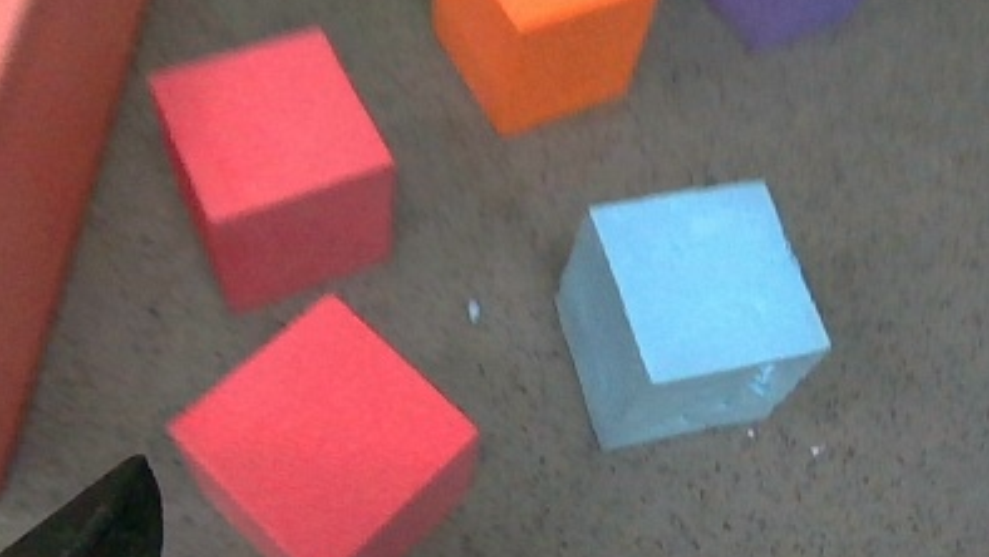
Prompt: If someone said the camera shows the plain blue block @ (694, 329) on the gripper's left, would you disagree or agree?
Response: disagree

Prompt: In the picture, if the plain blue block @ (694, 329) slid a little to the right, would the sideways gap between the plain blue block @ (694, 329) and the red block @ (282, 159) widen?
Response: yes

